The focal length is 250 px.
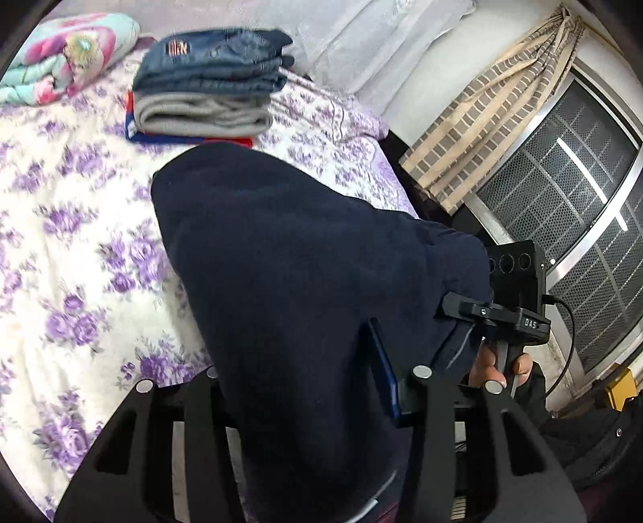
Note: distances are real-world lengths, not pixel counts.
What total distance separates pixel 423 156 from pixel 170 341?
0.938m

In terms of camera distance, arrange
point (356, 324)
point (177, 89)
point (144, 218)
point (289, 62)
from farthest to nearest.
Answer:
point (289, 62), point (177, 89), point (144, 218), point (356, 324)

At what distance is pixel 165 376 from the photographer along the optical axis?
121 millimetres

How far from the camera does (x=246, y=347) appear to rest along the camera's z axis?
0.271 feet

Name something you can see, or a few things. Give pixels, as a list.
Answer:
- floral bedspread (72, 258)
- folded navy pants (289, 290)

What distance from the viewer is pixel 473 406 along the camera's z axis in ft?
0.197

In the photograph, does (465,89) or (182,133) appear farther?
(465,89)

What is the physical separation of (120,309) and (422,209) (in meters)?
1.067

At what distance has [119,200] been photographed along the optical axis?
0.171 meters

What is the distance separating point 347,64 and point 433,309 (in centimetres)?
93.4

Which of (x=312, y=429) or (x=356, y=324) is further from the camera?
(x=356, y=324)

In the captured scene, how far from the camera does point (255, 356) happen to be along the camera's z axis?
0.082m

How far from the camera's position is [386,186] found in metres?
0.820

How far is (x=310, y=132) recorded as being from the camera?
67.6cm

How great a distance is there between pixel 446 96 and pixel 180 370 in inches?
50.03

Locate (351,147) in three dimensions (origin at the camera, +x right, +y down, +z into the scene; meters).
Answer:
(0.124, -0.429, 0.841)

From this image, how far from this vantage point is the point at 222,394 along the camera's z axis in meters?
0.072

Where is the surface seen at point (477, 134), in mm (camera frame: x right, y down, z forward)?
(583, -470, 670)
